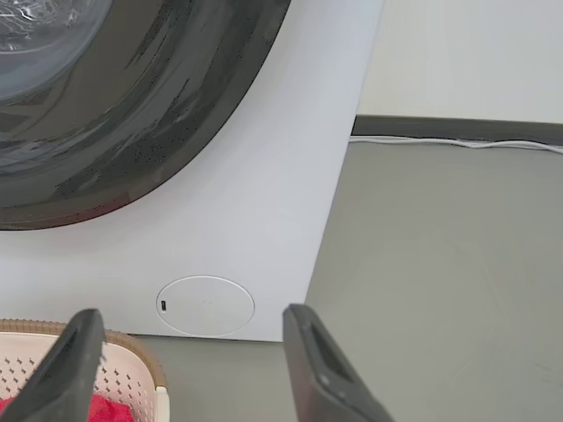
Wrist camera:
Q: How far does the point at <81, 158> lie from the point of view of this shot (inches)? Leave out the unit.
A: 12.4
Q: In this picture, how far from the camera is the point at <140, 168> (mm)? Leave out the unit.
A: 319
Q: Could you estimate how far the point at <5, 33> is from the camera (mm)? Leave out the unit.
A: 302
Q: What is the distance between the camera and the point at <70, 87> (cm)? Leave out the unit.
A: 29.5
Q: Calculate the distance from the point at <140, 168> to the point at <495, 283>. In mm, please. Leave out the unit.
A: 556
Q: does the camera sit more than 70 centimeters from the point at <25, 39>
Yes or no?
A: no
